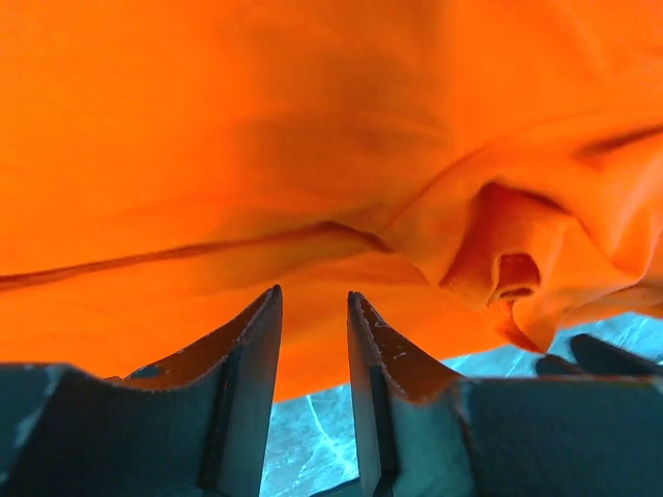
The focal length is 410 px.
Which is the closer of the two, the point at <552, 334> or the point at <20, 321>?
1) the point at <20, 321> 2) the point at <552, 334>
1
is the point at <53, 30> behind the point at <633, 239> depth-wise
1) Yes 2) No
2
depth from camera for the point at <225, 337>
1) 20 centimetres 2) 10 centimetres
2
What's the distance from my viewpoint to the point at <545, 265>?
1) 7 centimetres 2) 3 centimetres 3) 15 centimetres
3
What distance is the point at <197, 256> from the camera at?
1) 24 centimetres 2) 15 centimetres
2
